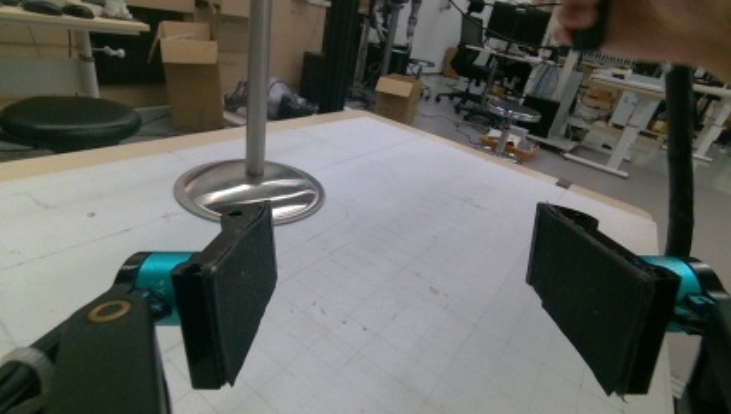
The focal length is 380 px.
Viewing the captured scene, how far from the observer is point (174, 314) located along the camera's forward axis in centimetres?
7.7

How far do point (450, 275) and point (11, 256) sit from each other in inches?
12.53

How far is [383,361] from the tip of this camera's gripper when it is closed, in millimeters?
142

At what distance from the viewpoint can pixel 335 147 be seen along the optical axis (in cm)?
55.1

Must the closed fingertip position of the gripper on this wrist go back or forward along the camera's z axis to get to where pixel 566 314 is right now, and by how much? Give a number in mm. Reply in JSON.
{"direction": "back", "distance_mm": 27}

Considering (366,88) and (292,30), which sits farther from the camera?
(366,88)

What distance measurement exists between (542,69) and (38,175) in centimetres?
438.1

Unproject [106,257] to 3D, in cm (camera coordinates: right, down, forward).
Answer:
(-18.4, 3.6, 26.3)

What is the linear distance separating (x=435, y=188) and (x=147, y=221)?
0.319m

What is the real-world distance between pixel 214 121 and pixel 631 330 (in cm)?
250.4

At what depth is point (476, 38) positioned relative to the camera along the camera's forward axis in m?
4.213

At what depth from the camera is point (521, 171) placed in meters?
0.653

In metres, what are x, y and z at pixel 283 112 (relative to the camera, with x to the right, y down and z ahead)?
(-0.574, -0.658, 2.616)

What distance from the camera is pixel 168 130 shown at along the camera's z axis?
2.183 metres

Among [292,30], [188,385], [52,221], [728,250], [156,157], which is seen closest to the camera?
[188,385]

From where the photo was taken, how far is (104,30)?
1.286 meters

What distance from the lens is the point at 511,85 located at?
4553mm

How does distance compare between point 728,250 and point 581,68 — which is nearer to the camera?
point 728,250

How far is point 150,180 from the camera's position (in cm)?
37.2

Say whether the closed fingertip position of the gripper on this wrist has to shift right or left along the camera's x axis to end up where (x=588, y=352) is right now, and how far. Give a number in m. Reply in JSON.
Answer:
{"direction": "right", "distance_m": 0.038}

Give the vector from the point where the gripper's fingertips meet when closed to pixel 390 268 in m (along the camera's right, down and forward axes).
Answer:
(0.011, 0.043, 0.197)

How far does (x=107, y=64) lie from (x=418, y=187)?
2.369m

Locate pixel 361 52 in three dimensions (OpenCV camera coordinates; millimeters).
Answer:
(-52, -1752, 4238)

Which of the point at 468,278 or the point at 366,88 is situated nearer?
the point at 468,278

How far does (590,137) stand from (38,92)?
15.053ft

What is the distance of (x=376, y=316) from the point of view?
25.9cm

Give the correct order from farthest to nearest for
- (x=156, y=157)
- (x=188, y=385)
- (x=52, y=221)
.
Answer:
(x=156, y=157), (x=52, y=221), (x=188, y=385)
